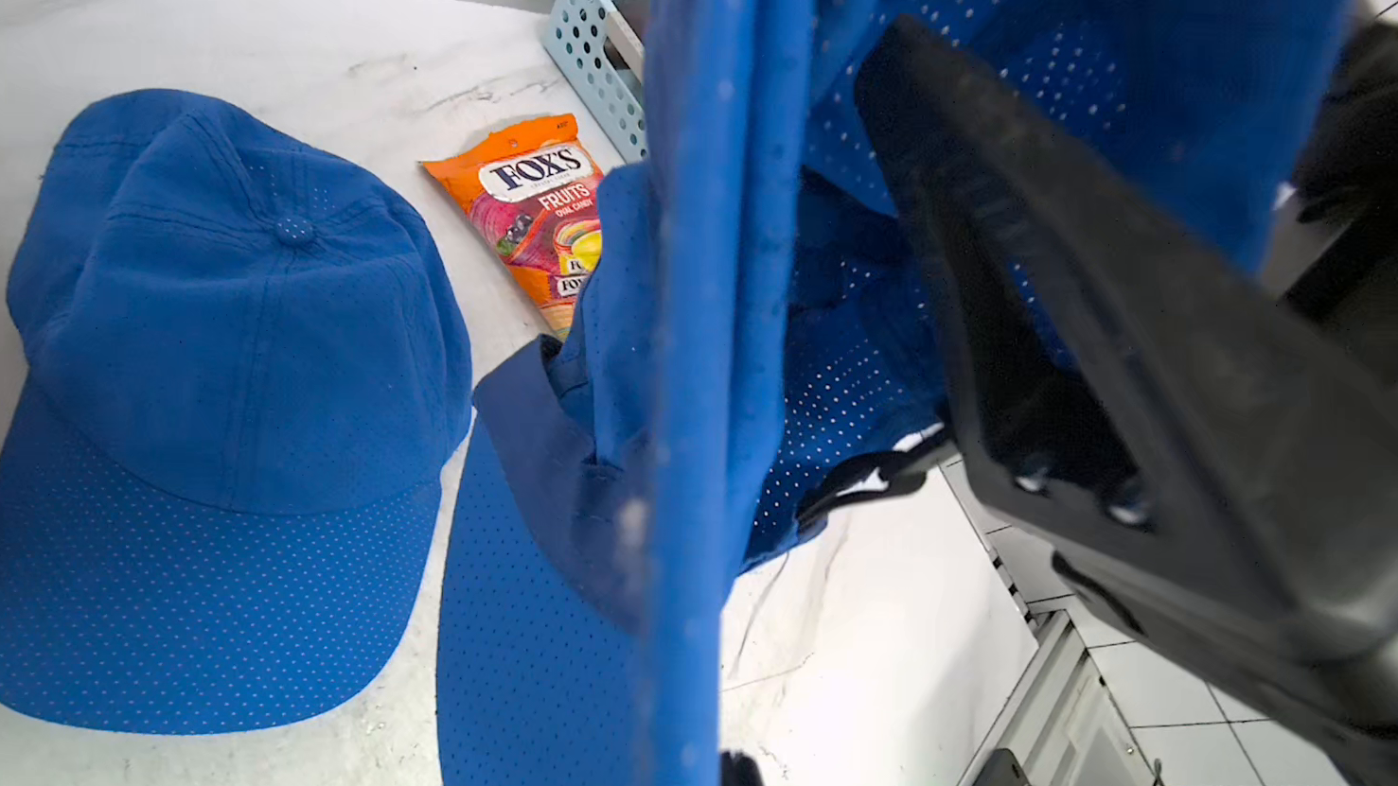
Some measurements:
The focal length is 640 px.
Operator: how long is the baseball cap at (195, 561)
[inches]
Robot: In real life, the baseball cap at (195, 561) is about 9.6 in long.
Operator: Which sits further from the lens, the baseball cap at (195, 561) or the orange candy bag?
Robot: Given the orange candy bag and the baseball cap at (195, 561), the farther one from the lens is the orange candy bag.
